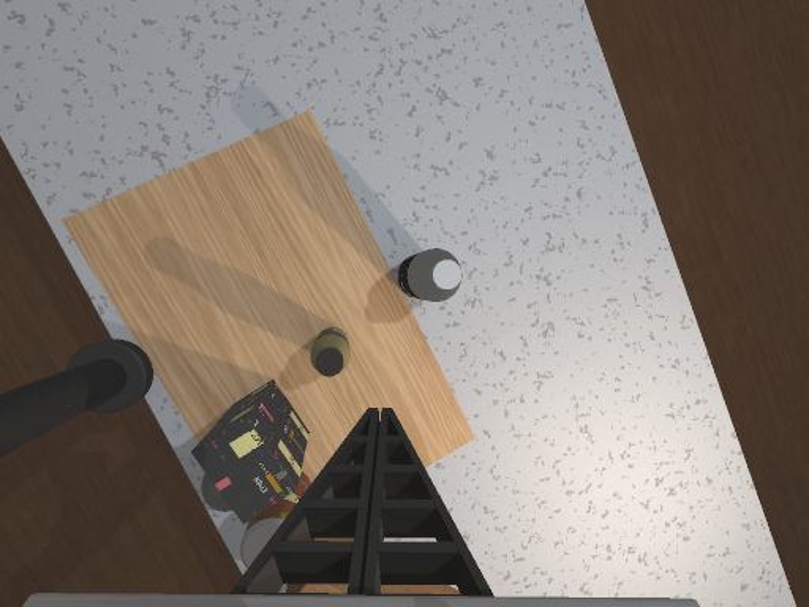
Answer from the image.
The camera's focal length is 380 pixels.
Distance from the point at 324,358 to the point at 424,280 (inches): 5.3 inches
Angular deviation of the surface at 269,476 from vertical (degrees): 90°
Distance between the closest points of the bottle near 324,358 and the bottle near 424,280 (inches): 3.8 inches
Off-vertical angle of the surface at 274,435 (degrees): 0°
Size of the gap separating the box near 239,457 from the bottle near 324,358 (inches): 2.7 inches
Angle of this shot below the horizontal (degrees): 80°
